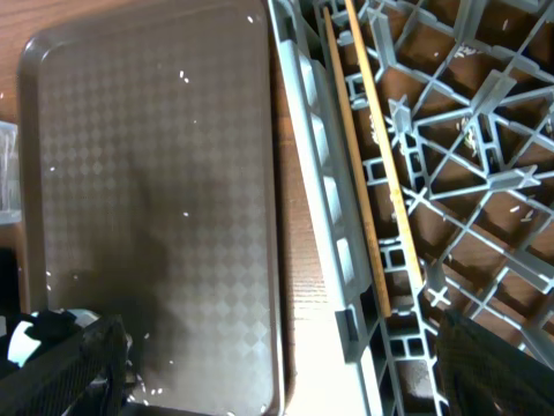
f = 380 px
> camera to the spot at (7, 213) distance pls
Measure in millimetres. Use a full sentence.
The camera sees the spot at (7, 213) at a depth of 412 mm.
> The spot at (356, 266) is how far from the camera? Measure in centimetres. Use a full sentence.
The depth of the spot at (356, 266) is 25 cm.
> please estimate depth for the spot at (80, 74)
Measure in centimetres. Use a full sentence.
In camera coordinates, the spot at (80, 74) has a depth of 40 cm.
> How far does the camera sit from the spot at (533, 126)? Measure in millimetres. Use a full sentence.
Relative to the camera, the spot at (533, 126) sits at a depth of 246 mm.
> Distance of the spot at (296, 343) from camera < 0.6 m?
yes
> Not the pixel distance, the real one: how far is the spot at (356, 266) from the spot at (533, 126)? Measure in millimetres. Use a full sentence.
The real-world distance between the spot at (356, 266) and the spot at (533, 126) is approximately 152 mm.
